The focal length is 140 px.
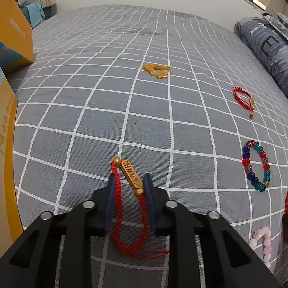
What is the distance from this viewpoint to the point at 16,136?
119mm

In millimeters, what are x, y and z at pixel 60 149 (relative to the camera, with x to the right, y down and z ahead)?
(-81, 5, 121)

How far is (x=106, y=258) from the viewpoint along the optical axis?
3.18 inches

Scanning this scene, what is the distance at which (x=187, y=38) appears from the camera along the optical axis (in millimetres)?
420

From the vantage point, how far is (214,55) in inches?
14.46

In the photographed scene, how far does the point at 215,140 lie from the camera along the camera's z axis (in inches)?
5.91

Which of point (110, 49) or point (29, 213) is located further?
point (110, 49)

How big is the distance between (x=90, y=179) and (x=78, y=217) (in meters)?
0.053

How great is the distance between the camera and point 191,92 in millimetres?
194

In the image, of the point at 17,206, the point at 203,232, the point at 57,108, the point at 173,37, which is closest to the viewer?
the point at 203,232

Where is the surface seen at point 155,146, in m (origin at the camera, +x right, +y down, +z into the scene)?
(0.011, 0.003, 0.135)

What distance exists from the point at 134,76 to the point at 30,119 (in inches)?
6.36

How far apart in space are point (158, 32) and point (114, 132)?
50.8 cm

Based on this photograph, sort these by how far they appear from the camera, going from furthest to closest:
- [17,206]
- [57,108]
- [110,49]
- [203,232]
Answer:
[110,49], [57,108], [17,206], [203,232]

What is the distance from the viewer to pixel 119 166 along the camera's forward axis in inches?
4.78

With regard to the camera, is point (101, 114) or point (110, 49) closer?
point (101, 114)

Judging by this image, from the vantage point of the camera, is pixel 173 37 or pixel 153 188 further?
pixel 173 37

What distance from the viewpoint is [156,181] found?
119 millimetres

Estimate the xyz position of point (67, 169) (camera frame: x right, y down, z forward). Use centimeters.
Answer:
(-6.9, 2.3, 11.3)

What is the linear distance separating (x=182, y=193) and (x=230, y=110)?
0.155m

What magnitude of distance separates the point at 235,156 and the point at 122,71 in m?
0.202

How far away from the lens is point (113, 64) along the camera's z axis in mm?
215
